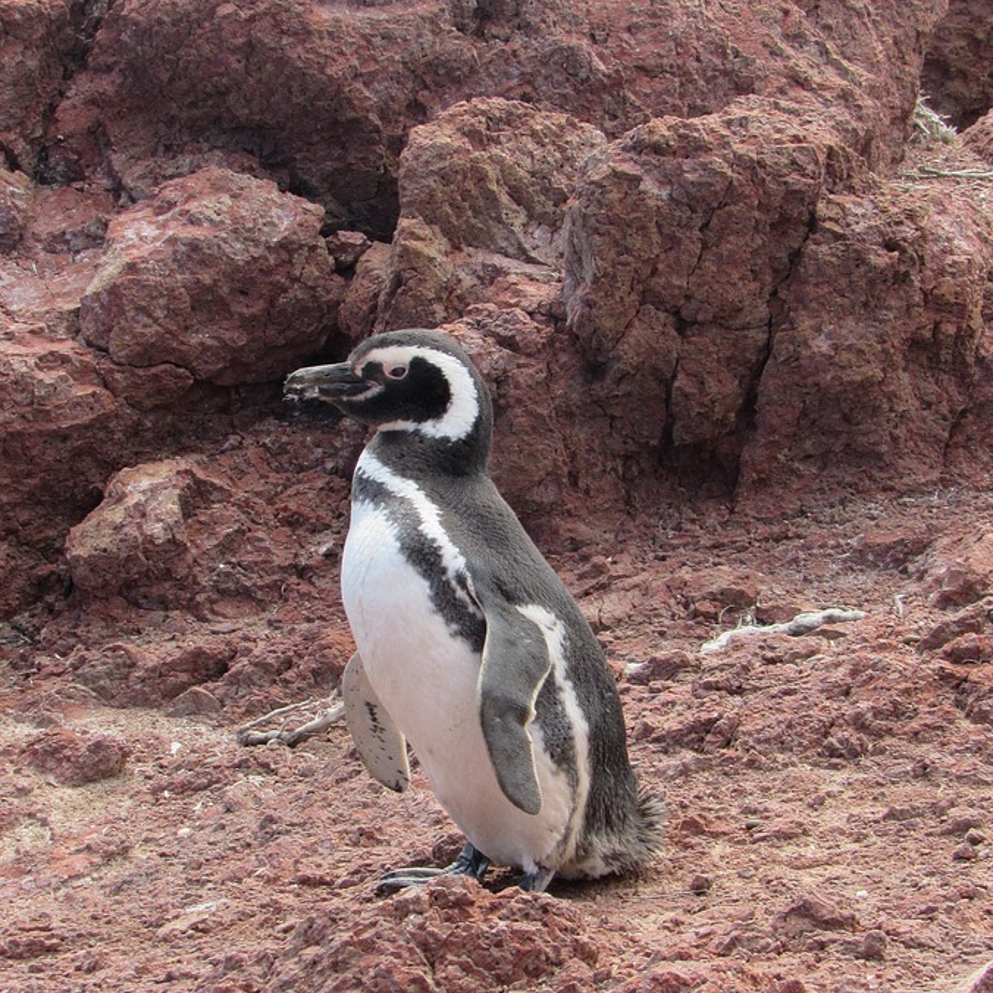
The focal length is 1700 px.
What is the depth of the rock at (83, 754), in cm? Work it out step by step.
Edges: (24, 752), (125, 763)
Real span ≈ 27.6 cm
Span in pixels = √((125 − 24)² + (763 − 752)²) = 102 px
Depth = focal length × real span / span in pixels = 1700 × 27.6 / 102 = 460.0 cm
